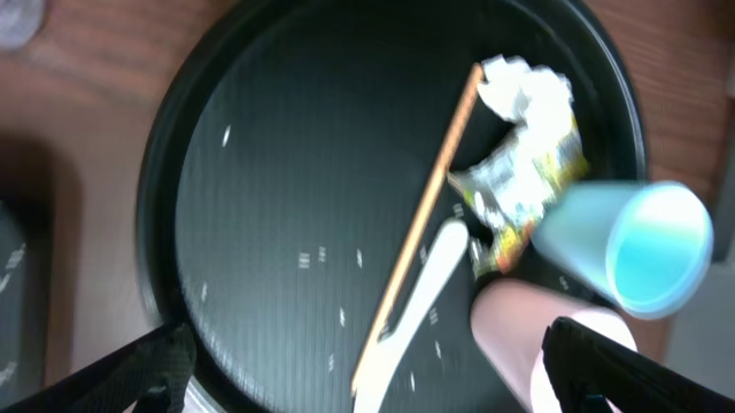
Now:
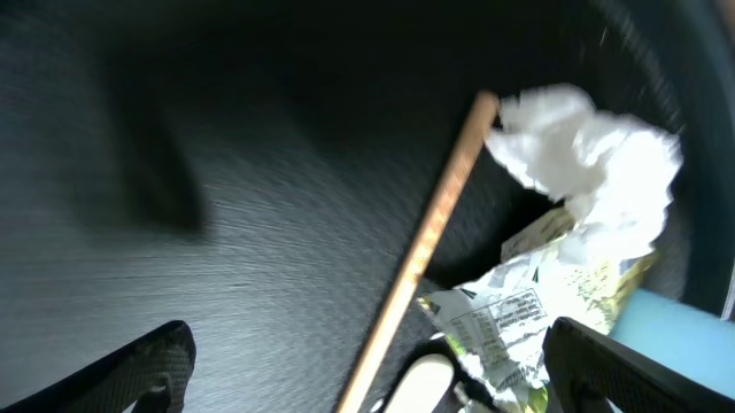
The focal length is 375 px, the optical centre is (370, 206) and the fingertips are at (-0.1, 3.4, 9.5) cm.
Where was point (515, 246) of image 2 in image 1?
[499, 151]
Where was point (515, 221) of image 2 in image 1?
[497, 139]
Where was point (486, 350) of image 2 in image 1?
[486, 201]
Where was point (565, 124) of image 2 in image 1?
[517, 78]
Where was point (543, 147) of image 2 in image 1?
[508, 91]
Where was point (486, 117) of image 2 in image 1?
[478, 77]
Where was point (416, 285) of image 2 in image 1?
[446, 170]
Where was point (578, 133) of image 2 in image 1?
[522, 80]
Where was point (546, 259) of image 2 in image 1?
[514, 151]
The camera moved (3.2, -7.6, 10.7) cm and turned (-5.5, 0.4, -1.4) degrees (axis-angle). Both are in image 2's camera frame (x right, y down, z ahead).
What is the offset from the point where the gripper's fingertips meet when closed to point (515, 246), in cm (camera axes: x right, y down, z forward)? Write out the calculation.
Same point in image 1: (499, 151)
Lens distortion: small
Corrected for the turn = (499, 151) rotated by (5.5, -0.4, 1.4) degrees = (500, 117)
Disparity in y = 117 − 246 = -129 px
Pixels from centre = 117 − 206 = -89 px
Depth = (focal length × move down − pixels from centre × move ahead) ÷ disparity = (375 × (-7.6) − (-89) × 10.7) ÷ (-129) = (-2850 − (-952.3)) ÷ (-129) = -1897.7 ÷ (-129) = 14.7 cm
Right of the camera = (x − centre x) × depth ÷ focal length = (515 − 370) × 14.7 ÷ 375 = 5.7 cm
Down from the camera = (y − centre y) × depth ÷ focal length = (246 − 206) × 14.7 ÷ 375 = 1.6 cm
From the fingertips = (right, down, depth) − fingertips = (5.7, 1.6, 14.7) − (-0.1, 3.4, 9.5) = (5.8, -1.8, 5.2) cm
Is that point where the fingertips would close? no
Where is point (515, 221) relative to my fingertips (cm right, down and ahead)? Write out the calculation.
Same point in image 1: (497, 139)
Lens distortion: small
Corrected for the turn = (497, 139) rotated by (5.5, -0.4, 1.4) degrees = (499, 104)
Disparity in y = 104 − 221 = -117 px
Pixels from centre = 104 − 206 = -102 px
Depth = (focal length × move down − pixels from centre × move ahead) ÷ disparity = (375 × (-7.6) − (-102) × 10.7) ÷ (-117) = (-2850 − (-1091.4)) ÷ (-117) = -1758.6 ÷ (-117) = 15.0 cm
Right of the camera = (x − centre x) × depth ÷ focal length = (515 − 370) × 15.0 ÷ 375 = 5.8 cm
Down from the camera = (y − centre y) × depth ÷ focal length = (221 − 206) × 15.0 ÷ 375 = 0.6 cm
From the fingertips = (right, down, depth) − fingertips = (5.8, 0.6, 15.0) − (-0.1, 3.4, 9.5) = (5.9, -2.8, 5.5) cm
Is that point where the fingertips would close? no
